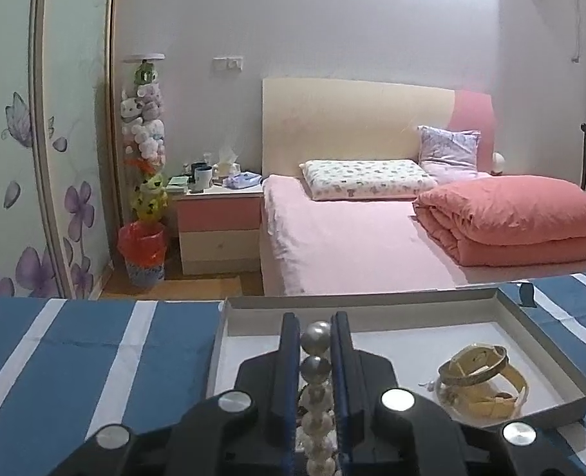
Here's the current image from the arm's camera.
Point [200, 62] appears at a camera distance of 2.02 m.
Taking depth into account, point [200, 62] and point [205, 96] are 0.20 m apart.
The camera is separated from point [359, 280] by 1.18 m.
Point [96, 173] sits 1.87 m from the camera.
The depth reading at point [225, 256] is 2.06 m.
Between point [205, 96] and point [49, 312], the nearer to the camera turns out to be point [49, 312].
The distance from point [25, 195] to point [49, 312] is 1.04 m.
